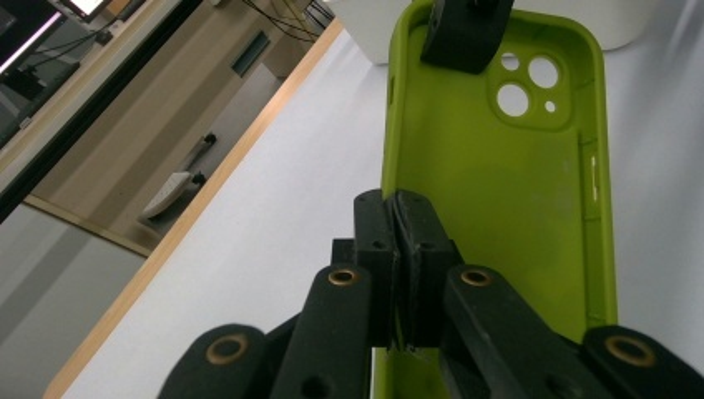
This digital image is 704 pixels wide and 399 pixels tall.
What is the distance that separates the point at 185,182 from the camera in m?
1.91

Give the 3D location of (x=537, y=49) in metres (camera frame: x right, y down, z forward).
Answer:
(0.070, -0.057, 0.137)

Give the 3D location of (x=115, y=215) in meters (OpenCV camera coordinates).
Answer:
(-0.886, 0.060, 1.335)

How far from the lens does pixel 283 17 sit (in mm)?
1545

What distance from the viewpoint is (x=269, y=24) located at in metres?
1.53

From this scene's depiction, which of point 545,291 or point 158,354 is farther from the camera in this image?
point 158,354

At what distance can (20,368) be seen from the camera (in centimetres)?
120.4

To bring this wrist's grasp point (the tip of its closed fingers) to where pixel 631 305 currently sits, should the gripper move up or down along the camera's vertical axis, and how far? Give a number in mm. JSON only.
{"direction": "down", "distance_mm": 44}

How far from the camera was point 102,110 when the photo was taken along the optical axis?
96.4 cm

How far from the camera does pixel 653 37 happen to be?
9.62 inches

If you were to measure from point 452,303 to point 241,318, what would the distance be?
29.1 cm

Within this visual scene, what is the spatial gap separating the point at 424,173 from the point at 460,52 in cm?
3.9

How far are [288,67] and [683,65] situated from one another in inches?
77.40

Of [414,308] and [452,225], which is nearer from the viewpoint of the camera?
[414,308]

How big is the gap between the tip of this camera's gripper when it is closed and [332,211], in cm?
21.7

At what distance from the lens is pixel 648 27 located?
251mm

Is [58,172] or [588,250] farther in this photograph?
[58,172]

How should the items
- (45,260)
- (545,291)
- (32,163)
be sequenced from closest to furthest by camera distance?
(545,291), (32,163), (45,260)

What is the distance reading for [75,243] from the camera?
123.8 centimetres

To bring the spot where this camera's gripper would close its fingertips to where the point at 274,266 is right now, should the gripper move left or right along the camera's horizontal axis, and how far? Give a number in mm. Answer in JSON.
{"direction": "left", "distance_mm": 82}

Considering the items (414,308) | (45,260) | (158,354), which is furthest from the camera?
(45,260)

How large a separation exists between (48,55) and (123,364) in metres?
1.65

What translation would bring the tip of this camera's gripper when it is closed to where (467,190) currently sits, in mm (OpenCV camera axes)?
(30, -10, 10)

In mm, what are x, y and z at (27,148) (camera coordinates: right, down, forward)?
(-975, -151, 1071)

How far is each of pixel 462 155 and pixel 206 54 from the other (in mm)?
1520

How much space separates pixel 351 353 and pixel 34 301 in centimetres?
158.9

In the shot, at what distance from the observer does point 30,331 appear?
1.20 m
